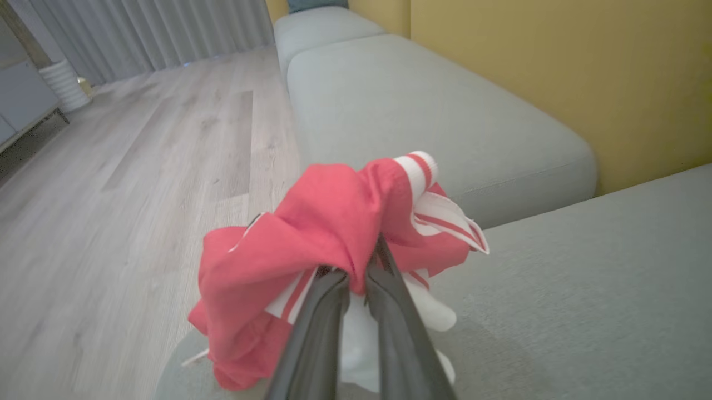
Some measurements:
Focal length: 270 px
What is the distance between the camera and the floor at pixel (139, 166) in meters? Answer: Roughly 1.36 m
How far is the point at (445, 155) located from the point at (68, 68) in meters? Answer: Roughly 3.17 m
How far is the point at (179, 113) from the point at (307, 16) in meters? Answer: Roughly 1.09 m
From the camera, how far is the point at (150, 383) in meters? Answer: Roughly 0.62 m
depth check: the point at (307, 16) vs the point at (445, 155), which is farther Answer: The point at (307, 16)
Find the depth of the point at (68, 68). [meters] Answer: Roughly 2.08 m
